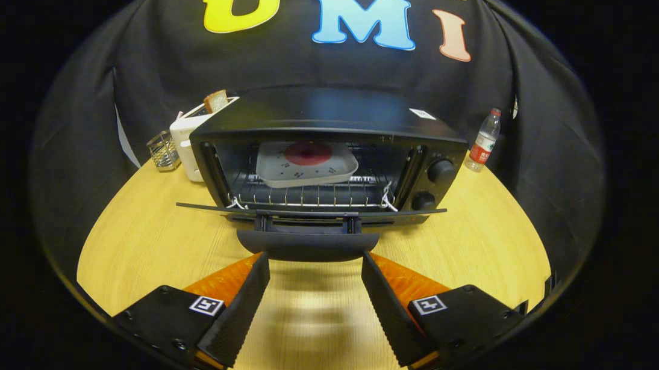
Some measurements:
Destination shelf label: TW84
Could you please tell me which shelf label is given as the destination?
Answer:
TW84
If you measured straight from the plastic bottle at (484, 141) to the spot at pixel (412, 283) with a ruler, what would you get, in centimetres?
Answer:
52
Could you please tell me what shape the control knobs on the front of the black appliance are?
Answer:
Round
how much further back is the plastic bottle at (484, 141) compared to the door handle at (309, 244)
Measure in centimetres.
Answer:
26
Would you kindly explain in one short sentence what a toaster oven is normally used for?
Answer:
It is normally used for heating, toasting or baking food.
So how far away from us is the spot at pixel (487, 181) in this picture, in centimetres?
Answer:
41
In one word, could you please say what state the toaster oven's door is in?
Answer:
Open
